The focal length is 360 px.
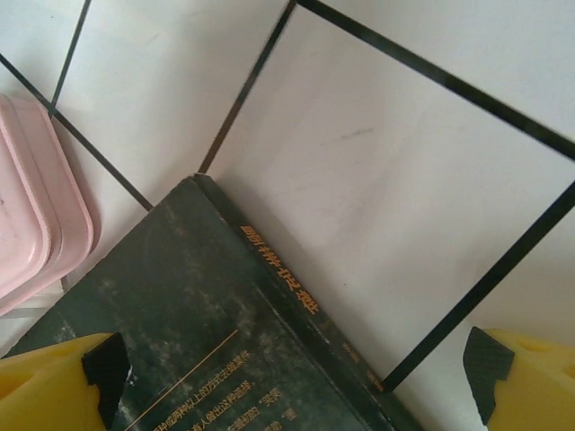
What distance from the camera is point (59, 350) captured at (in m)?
0.08

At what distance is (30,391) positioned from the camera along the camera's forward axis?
0.06 metres

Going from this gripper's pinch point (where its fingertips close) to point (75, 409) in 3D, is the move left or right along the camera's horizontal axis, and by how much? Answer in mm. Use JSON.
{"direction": "left", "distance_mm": 47}

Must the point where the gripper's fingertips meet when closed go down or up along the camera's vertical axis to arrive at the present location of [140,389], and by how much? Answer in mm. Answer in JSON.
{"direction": "down", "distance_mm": 23}

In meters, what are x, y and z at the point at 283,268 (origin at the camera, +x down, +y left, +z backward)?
(0.017, 0.001, -0.119)

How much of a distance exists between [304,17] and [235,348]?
110 mm

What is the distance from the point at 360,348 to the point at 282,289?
3.3 cm

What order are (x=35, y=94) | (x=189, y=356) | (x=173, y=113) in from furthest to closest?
(x=35, y=94) → (x=173, y=113) → (x=189, y=356)

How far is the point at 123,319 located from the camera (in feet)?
0.40

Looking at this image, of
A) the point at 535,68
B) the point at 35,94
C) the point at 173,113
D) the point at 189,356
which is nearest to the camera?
the point at 535,68

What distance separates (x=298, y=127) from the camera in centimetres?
12.0

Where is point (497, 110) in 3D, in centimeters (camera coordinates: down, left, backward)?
(-2.9, -5.6, -9.4)

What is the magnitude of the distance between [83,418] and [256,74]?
0.369 feet

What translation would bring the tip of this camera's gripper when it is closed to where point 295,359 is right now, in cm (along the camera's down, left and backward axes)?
(0.8, 0.0, -1.3)

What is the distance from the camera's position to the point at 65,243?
5.91 inches

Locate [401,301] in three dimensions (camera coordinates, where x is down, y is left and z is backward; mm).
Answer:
(25, -35, -109)

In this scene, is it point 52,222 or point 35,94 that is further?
point 35,94

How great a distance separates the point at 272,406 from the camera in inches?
4.23

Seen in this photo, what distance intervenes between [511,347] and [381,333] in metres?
0.04

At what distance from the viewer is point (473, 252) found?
0.326 feet

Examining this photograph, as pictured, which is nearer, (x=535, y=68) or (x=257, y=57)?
(x=535, y=68)

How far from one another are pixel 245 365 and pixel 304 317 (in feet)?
0.08

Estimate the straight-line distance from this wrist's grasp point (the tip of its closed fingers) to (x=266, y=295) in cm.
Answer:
2.2

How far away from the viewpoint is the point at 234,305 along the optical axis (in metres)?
0.11

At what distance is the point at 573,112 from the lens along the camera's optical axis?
0.286 feet

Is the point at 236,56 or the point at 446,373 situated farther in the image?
the point at 236,56

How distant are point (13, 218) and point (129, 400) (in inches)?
3.47
